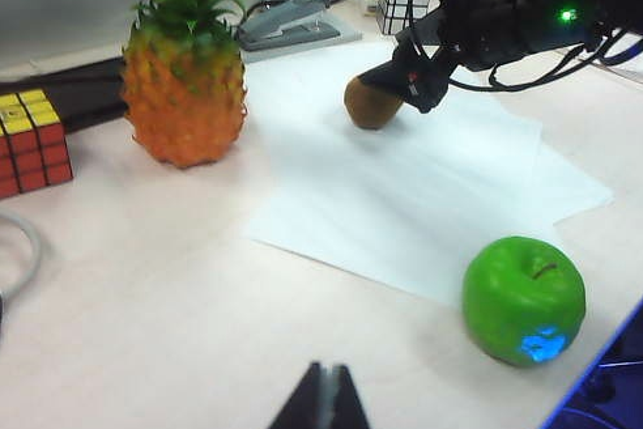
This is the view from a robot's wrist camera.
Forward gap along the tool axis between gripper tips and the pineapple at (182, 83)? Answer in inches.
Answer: 14.3 inches
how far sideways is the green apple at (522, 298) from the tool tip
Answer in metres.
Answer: 0.090 metres right
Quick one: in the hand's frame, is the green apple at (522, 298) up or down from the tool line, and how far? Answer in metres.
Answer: 0.183 metres down
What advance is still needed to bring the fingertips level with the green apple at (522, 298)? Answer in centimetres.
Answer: 20.5 centimetres
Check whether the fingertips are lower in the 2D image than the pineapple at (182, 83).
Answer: yes
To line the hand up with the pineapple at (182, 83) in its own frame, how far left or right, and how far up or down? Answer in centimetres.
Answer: 15.5 centimetres left; 11.1 centimetres down
